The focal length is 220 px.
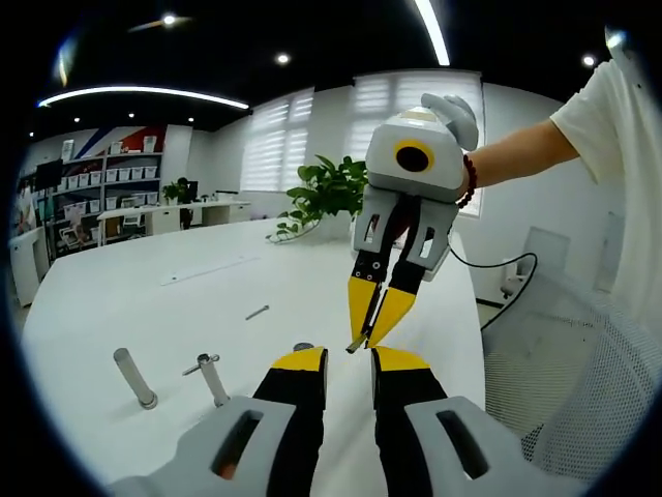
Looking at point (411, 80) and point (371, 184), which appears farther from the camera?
point (411, 80)

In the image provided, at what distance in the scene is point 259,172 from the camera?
373.6 centimetres

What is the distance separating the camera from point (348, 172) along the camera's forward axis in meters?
0.910

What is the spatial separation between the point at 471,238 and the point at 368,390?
2355 mm

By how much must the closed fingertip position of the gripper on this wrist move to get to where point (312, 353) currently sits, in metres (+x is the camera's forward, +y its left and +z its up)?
(-0.019, 0.019, 0.010)

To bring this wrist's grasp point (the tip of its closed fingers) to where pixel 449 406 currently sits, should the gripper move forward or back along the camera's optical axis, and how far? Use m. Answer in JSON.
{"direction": "back", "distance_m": 0.065}

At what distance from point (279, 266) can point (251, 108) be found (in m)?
4.862

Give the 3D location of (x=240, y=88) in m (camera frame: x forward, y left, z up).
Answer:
(3.048, 2.067, 3.236)

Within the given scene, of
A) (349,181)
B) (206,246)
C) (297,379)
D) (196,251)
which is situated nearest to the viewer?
(297,379)

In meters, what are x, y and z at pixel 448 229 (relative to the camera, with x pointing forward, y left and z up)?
(0.158, -0.081, 0.018)

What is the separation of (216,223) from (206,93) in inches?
95.40

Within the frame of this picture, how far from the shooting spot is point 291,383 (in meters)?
0.072

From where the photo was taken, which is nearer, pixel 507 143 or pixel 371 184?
pixel 371 184

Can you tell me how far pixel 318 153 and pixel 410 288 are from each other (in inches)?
126.83

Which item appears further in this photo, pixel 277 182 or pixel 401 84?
pixel 277 182

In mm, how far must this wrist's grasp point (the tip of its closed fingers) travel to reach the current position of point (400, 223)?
118

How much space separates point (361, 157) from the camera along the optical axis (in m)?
2.645

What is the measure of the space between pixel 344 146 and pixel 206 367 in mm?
3023

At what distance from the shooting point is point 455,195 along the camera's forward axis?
15.0 cm

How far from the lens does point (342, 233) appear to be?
0.910 metres

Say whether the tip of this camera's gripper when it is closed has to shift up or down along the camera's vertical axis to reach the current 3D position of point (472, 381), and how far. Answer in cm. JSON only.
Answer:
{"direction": "down", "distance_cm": 10.1}

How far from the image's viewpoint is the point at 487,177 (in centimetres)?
22.2

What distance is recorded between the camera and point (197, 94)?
7.779ft

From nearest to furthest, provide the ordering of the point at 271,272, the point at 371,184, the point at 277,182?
the point at 371,184
the point at 271,272
the point at 277,182

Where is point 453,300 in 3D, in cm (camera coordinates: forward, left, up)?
(43.6, -24.1, -10.7)

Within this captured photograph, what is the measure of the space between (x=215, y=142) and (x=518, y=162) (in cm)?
629.9

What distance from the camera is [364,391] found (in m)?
0.198
